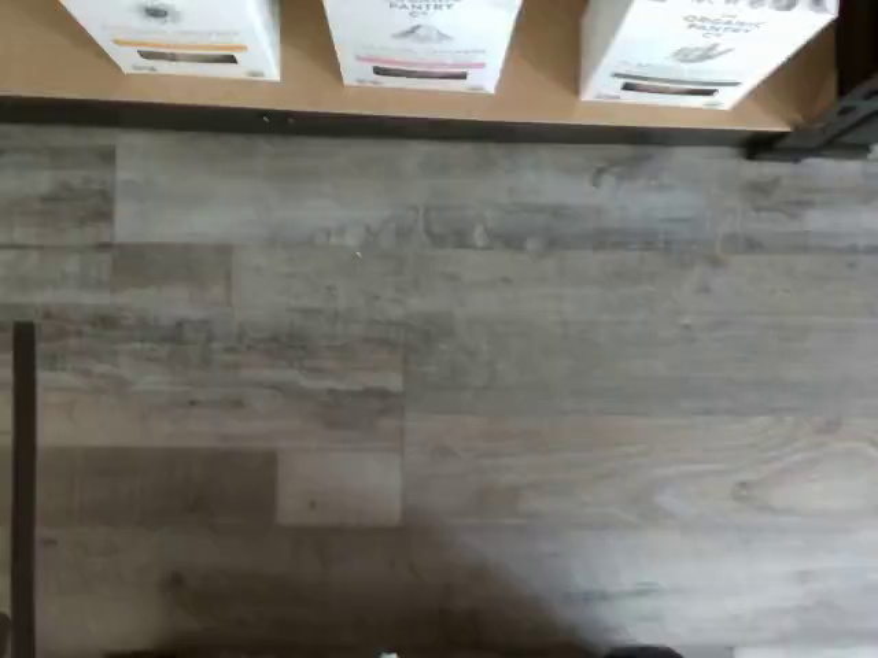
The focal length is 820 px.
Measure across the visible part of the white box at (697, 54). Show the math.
Physical size ~ 15.7 cm
Edge pixels: (580, 54), (793, 54)
Apparent size = 793 - 580 = 213 px
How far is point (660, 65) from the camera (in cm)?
57.7
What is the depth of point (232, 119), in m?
0.688
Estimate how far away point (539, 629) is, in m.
0.711
